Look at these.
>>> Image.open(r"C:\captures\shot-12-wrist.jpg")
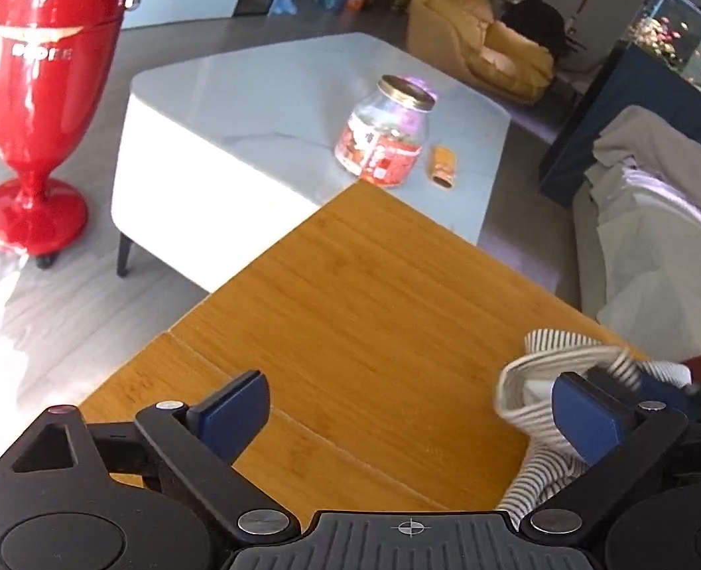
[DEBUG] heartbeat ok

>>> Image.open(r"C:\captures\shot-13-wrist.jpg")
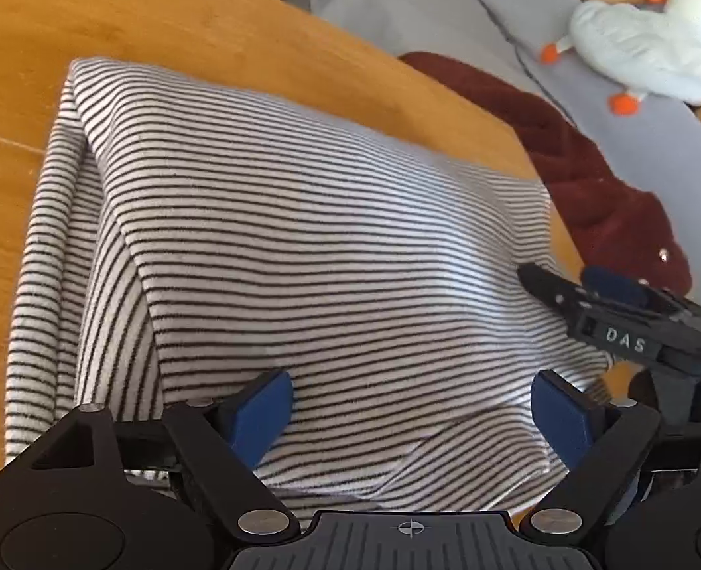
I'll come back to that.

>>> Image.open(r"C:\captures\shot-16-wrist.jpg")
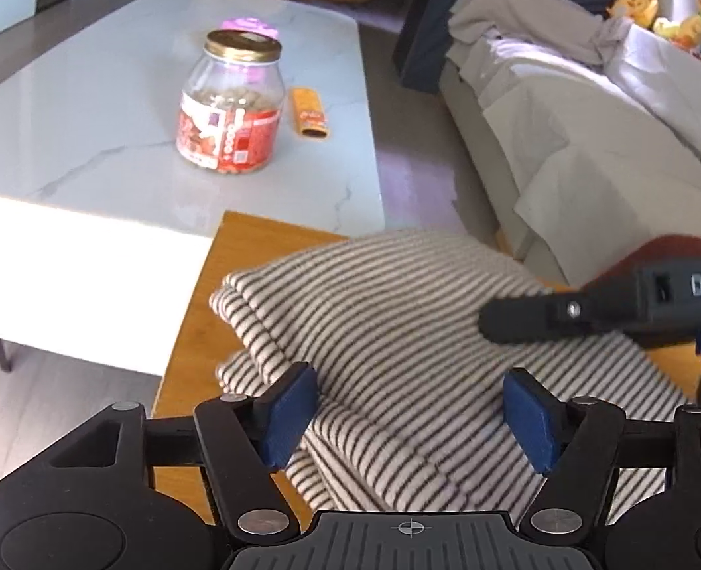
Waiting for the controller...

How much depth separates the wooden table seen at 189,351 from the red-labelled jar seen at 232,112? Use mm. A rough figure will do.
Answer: Something like 273 mm.
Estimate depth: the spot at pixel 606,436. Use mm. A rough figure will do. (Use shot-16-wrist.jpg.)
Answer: I'd estimate 76 mm.
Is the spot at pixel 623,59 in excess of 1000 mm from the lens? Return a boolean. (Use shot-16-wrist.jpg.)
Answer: True
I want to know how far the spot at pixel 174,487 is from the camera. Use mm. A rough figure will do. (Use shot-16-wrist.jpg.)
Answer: Estimated at 167 mm.
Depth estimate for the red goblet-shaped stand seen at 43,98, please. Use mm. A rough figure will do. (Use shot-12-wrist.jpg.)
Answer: Roughly 643 mm from the viewpoint.
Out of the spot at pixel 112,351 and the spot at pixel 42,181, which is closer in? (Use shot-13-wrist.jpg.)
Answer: Pretty sure it's the spot at pixel 112,351.
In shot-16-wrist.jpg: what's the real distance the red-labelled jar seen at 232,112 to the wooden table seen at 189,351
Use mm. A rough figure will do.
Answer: Looks like 348 mm.
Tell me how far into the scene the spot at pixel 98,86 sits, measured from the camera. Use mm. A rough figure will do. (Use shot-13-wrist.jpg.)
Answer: 167 mm.
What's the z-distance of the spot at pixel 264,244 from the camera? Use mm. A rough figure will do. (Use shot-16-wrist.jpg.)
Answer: I'd say 291 mm.
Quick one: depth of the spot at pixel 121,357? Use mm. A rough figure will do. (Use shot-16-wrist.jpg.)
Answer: Looks like 612 mm.
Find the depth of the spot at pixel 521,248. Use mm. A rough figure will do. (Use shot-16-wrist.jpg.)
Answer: The spot at pixel 521,248 sits about 1191 mm away.
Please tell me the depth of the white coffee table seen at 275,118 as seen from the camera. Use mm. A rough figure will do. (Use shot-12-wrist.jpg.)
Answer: Roughly 763 mm from the viewpoint.
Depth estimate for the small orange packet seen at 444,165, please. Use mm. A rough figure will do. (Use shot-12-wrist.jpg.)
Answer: The small orange packet seen at 444,165 sits about 860 mm away.
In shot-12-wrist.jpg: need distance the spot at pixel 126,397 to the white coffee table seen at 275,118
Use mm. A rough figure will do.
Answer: Just about 639 mm.
